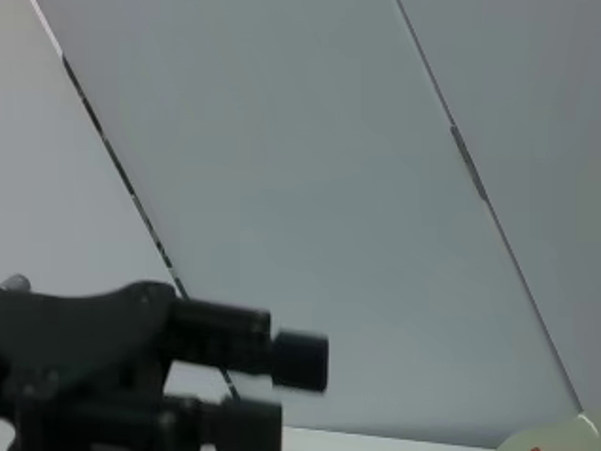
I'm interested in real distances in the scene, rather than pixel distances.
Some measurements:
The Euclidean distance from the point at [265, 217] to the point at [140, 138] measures 6.0 inches.
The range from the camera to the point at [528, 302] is 25.9 inches.
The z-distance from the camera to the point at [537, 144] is 23.4 inches.
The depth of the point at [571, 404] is 26.3 inches.
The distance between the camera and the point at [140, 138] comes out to 36.7 inches.
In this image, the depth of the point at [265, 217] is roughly 33.1 inches.
